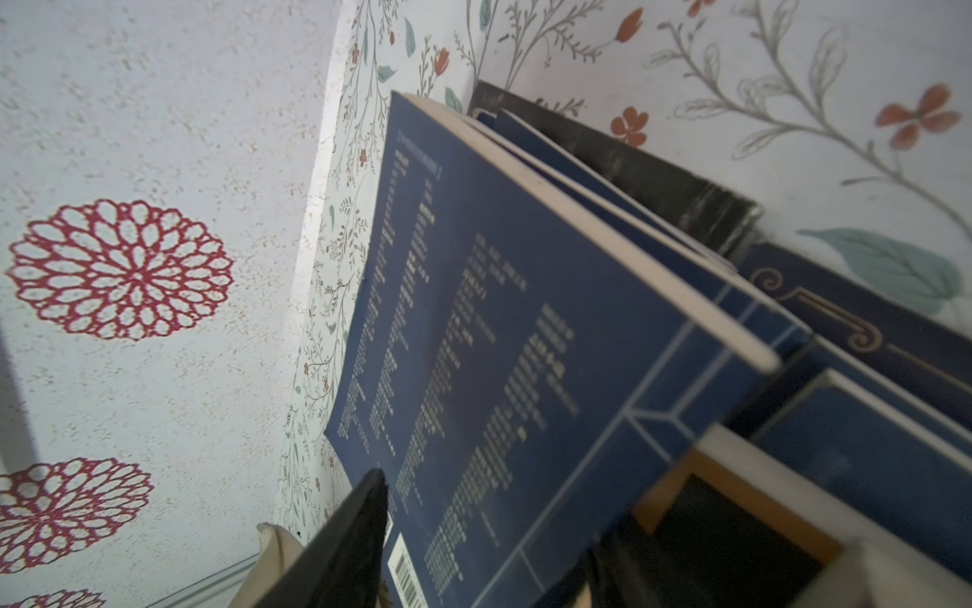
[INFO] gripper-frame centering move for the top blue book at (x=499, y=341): right 4 mm, then up 37 mm
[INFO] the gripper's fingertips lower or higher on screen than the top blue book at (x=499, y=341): lower
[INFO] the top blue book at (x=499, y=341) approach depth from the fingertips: 14 mm
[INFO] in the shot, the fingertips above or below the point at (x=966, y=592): above
